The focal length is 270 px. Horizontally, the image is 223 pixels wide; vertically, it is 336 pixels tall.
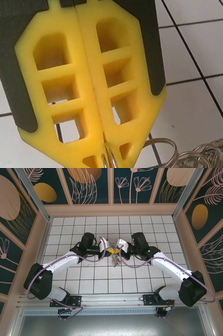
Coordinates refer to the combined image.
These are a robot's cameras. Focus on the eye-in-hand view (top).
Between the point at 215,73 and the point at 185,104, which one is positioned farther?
the point at 215,73

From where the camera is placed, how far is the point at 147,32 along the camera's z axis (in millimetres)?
94

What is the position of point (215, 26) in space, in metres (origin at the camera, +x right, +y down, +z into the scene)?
(0.162, -0.090, 0.429)

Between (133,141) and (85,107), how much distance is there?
22mm

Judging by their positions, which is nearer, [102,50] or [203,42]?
[102,50]

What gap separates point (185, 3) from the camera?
453 millimetres

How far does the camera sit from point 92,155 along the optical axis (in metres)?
0.093

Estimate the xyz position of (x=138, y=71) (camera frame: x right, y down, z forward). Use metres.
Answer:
(0.009, -0.004, 0.094)

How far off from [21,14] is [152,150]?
25.3cm

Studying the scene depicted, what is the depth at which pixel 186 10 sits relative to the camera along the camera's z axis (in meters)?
0.444

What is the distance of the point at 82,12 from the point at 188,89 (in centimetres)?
29.3

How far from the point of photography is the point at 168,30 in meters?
0.415

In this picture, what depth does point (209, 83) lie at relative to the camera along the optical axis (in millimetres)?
365

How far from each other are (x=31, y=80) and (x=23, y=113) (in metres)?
0.010

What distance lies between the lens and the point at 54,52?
3.69 inches

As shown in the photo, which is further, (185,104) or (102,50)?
(185,104)

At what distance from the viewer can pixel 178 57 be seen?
385 millimetres

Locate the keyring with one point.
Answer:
(192,166)
